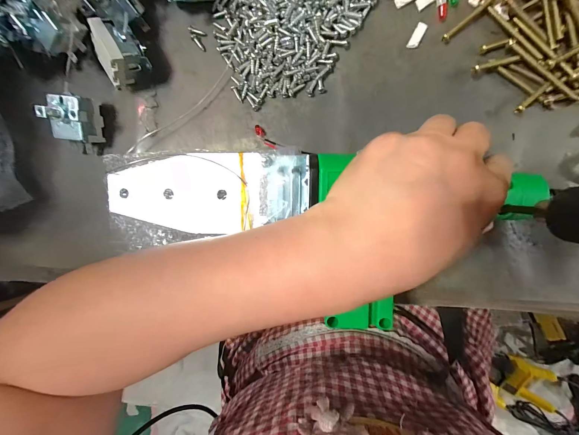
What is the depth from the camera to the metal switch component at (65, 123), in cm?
21.2
